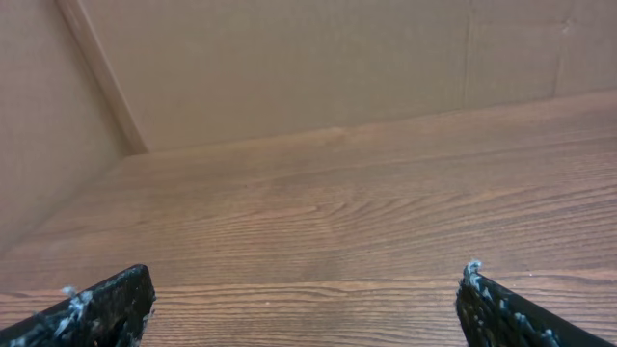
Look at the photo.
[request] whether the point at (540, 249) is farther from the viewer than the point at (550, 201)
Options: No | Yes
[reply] No
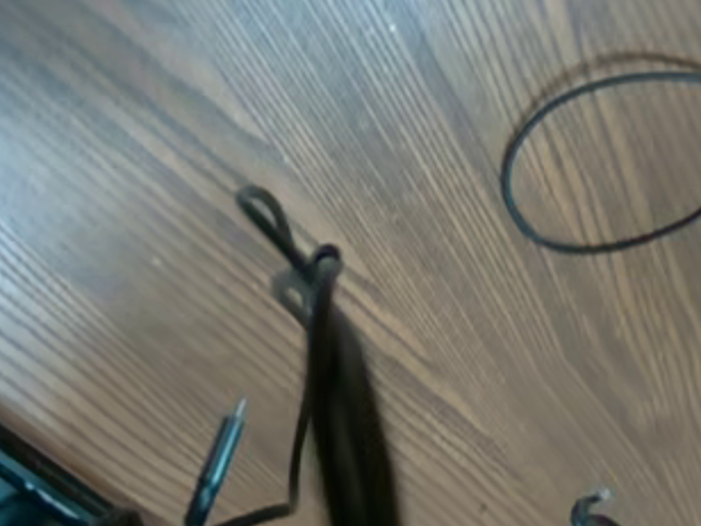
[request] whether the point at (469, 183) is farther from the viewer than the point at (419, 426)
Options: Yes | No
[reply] No
